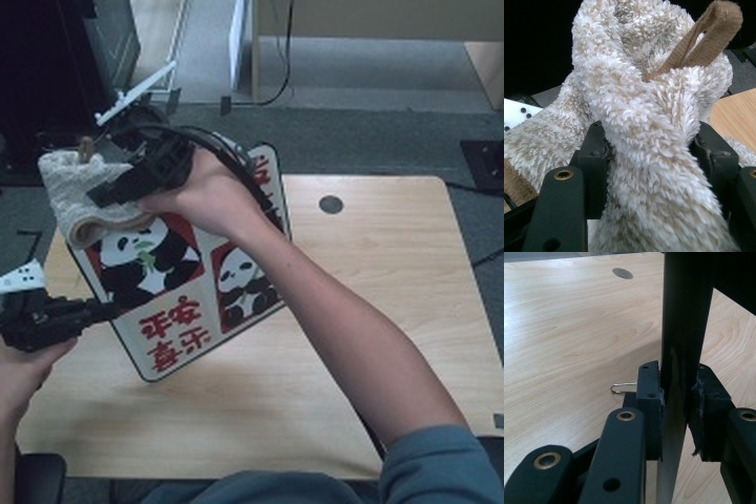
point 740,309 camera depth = 0.590 metres
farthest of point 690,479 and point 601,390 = Point 601,390
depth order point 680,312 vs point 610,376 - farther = Point 610,376
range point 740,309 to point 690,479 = 0.512 metres
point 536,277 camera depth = 0.422 metres
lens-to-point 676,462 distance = 0.113 metres
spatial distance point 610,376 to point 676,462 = 0.212 metres
